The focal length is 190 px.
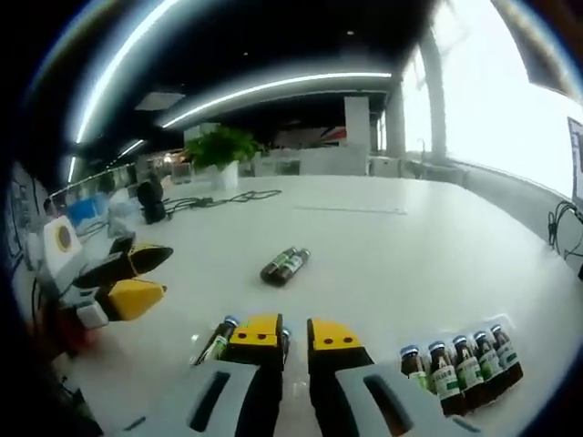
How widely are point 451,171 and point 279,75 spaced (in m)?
3.85

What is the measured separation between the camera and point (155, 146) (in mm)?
4112

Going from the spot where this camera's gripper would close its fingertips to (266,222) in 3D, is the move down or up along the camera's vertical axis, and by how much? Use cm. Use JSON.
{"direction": "up", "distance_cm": 6.3}

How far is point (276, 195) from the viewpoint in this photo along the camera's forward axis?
2.245ft

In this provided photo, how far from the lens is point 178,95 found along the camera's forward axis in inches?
110.18

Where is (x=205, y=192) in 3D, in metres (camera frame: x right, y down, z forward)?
(-0.473, -0.165, 0.860)

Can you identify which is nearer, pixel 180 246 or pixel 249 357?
pixel 249 357

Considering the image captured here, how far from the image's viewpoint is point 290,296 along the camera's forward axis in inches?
8.09

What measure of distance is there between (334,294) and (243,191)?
69.0cm

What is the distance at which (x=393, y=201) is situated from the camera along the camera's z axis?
53.6 centimetres

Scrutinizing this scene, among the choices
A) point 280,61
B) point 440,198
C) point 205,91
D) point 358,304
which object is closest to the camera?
point 358,304

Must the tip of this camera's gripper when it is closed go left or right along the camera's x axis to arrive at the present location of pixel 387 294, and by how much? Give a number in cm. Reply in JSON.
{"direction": "right", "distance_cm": 8.5}

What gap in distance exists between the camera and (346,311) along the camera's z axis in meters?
0.18

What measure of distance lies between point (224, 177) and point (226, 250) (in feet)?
2.25

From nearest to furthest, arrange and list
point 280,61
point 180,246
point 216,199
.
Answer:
point 180,246
point 216,199
point 280,61

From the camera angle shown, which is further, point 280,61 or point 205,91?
point 205,91

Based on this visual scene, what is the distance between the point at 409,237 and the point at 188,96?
16.750ft

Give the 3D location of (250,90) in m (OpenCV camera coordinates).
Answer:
(-1.206, -3.172, 3.607)

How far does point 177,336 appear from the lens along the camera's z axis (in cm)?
14.2

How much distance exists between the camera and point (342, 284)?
0.22 metres

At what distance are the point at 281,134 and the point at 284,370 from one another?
5681mm

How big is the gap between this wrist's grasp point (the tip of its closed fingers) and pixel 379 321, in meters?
0.08

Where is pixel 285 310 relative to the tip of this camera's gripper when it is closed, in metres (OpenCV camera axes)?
(-0.028, 0.032, 0.057)

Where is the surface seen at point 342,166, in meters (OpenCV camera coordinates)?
(0.299, -0.433, 1.333)

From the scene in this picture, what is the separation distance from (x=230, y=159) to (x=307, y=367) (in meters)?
0.88

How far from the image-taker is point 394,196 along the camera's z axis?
59.4 cm
